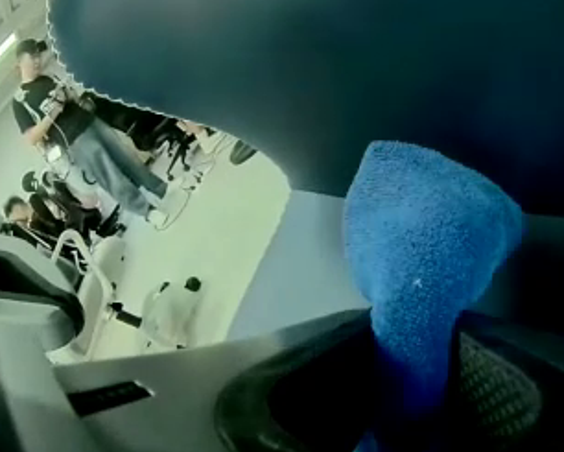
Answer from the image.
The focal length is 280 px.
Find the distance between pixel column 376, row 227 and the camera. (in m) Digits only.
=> 0.097
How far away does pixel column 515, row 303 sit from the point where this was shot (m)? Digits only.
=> 0.089
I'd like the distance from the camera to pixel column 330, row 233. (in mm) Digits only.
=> 191
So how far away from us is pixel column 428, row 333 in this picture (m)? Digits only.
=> 0.081
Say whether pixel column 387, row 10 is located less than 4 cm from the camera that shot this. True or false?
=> false
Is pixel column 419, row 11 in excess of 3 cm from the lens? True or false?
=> true
